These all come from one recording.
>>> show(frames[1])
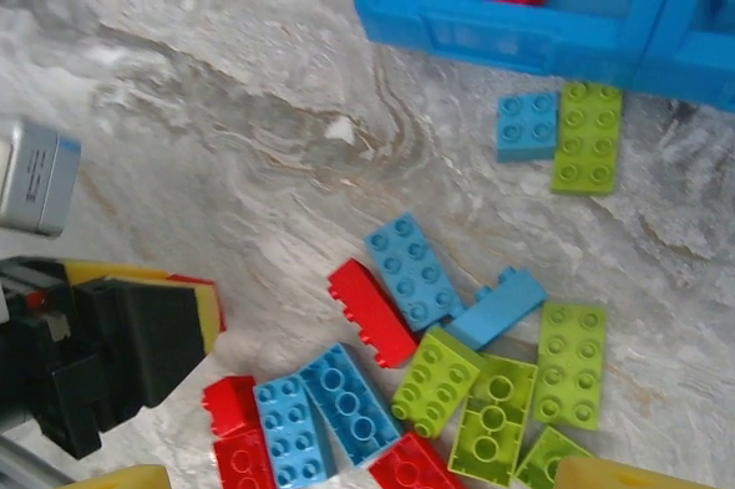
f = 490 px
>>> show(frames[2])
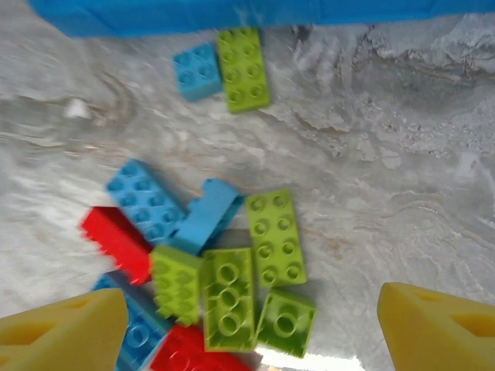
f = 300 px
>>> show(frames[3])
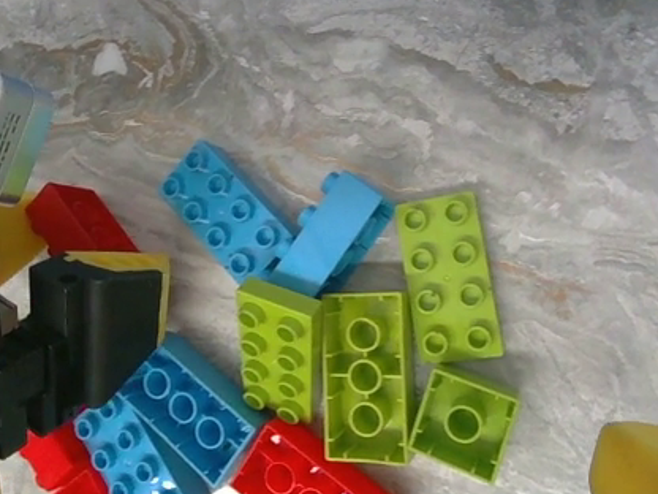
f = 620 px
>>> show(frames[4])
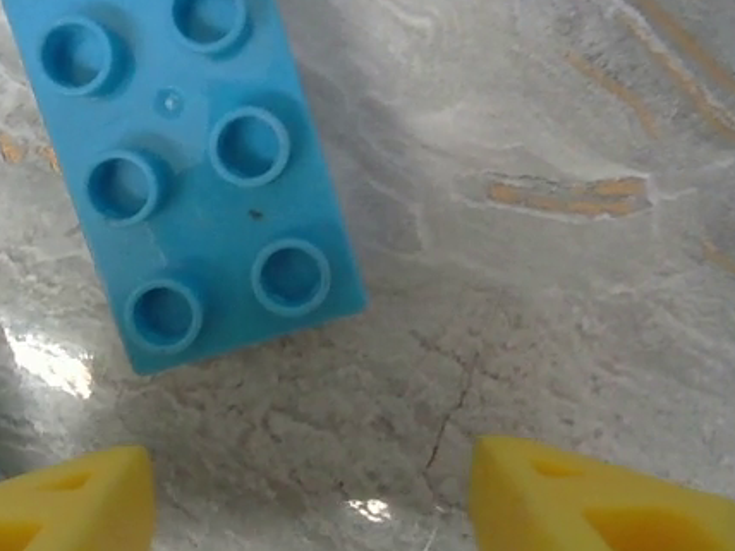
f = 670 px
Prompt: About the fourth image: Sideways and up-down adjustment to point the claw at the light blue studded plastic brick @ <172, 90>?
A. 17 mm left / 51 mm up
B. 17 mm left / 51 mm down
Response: A

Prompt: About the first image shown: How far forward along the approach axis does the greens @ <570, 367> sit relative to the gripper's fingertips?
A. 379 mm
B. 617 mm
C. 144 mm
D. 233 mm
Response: C

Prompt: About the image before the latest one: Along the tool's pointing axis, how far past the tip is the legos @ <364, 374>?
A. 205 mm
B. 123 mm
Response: B

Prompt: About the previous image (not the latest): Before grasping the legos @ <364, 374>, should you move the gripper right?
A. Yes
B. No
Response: A

